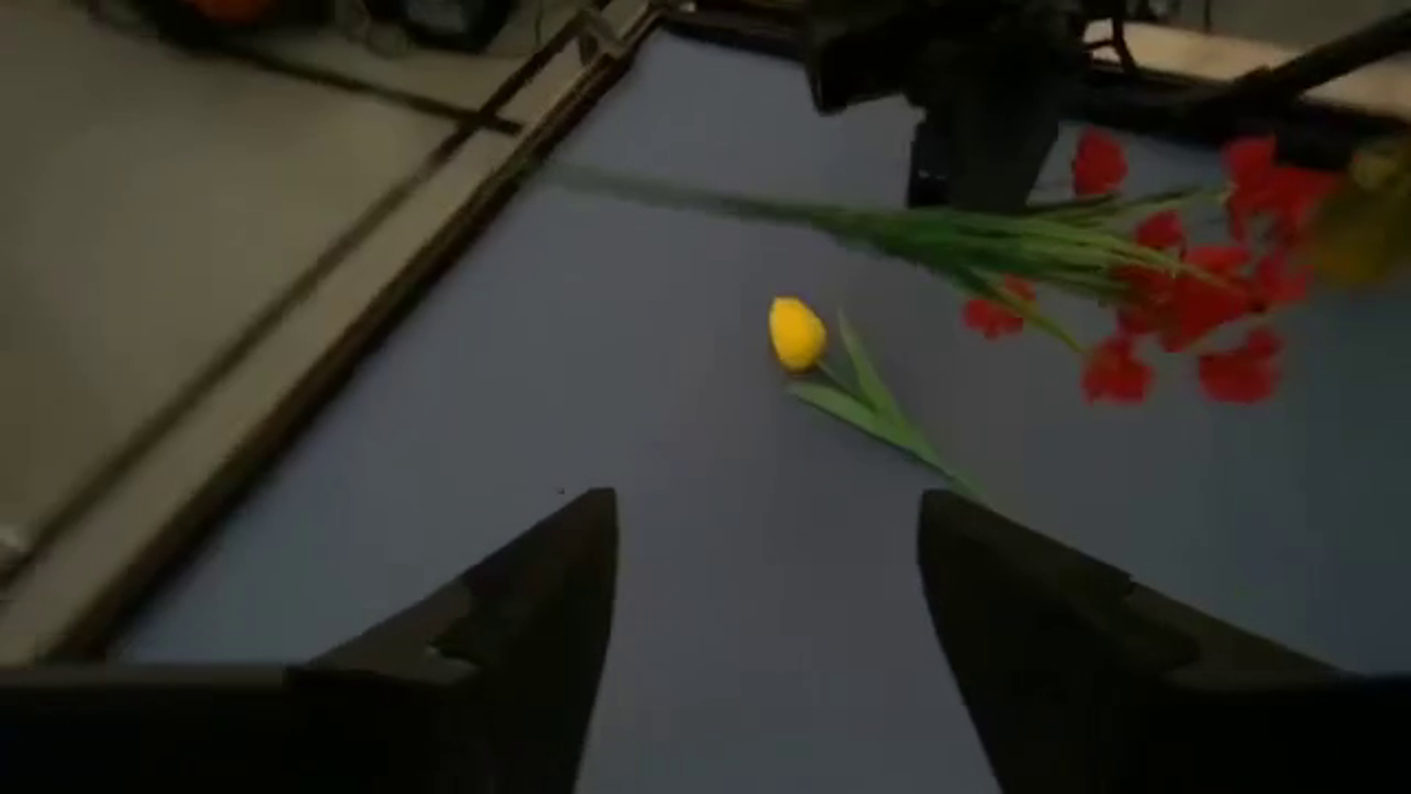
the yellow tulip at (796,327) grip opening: 4 cm.
